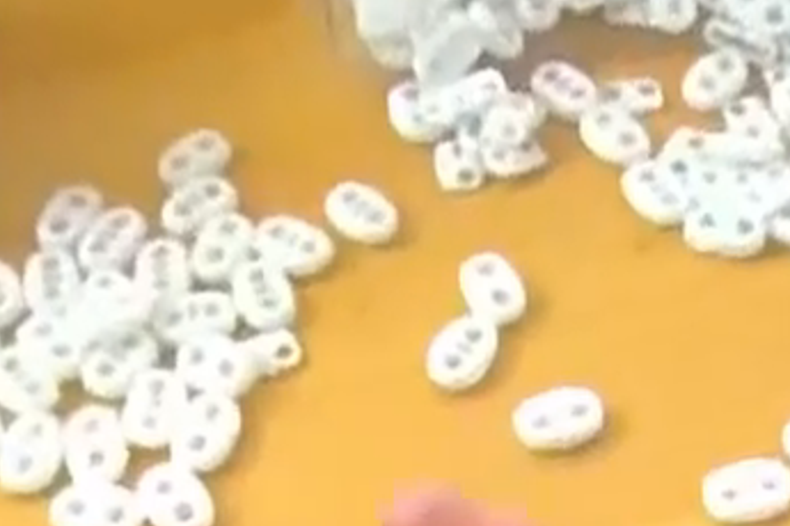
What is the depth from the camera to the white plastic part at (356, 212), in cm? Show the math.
Opposite edges: (323, 212), (399, 212)
Real size parallel to the image plane ~ 2.1 cm
Size in pixels = 399 - 323 = 76 px
Focal length ~ 1560 px
Distance = focal length * real size / size in pixels = 1560 * 2.1 / 76 = 43.1 cm
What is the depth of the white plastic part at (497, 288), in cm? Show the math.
Opposite edges: (497, 252), (497, 324)
Real size parallel to the image plane ~ 1.9 cm
Size in pixels = 324 - 252 = 72 px
Distance = focal length * real size / size in pixels = 1560 * 1.9 / 72 = 41.2 cm
